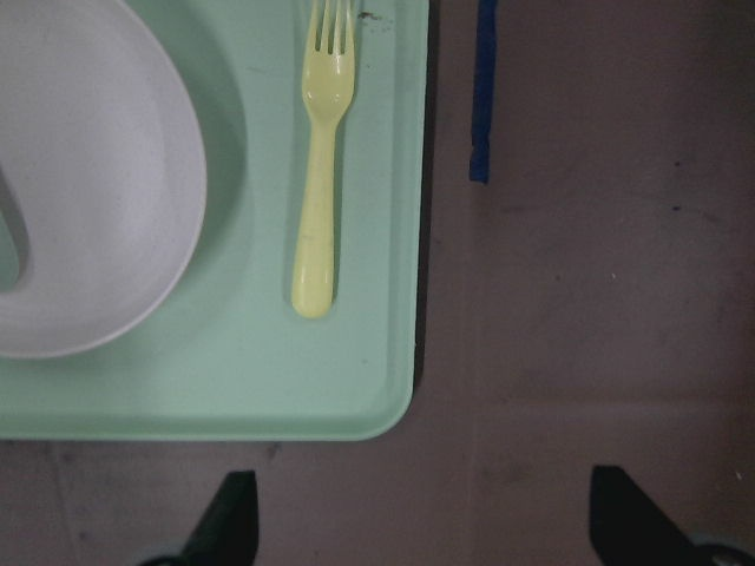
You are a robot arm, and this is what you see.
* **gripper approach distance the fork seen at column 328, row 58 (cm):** 12.0
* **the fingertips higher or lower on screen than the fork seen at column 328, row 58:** lower
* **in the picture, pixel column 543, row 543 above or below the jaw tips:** below
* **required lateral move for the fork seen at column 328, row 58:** left
